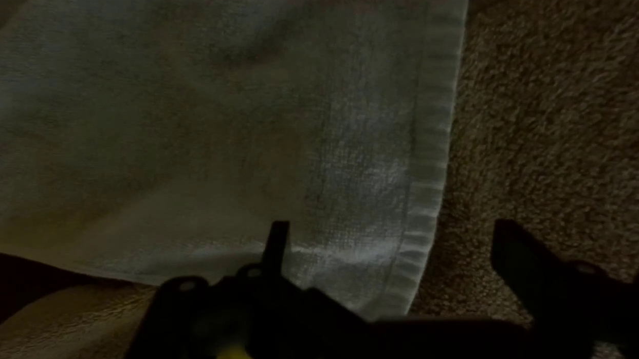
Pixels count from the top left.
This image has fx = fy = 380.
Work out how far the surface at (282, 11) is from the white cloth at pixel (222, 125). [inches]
approx. 2.6 in
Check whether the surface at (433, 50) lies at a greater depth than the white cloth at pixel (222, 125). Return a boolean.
false
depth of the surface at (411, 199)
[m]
approx. 0.185 m
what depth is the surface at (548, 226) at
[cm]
approx. 18.9 cm
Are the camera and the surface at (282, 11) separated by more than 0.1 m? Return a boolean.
true
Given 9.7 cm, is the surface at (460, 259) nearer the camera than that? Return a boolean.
false
